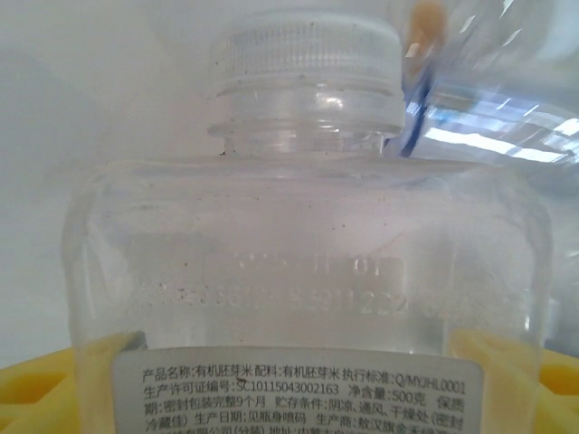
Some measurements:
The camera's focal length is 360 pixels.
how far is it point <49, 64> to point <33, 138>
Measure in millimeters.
46
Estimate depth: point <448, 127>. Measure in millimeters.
198
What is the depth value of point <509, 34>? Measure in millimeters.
206
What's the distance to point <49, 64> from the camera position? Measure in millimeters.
211
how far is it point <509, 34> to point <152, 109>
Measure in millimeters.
214
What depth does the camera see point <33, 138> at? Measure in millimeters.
209
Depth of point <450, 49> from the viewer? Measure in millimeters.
204
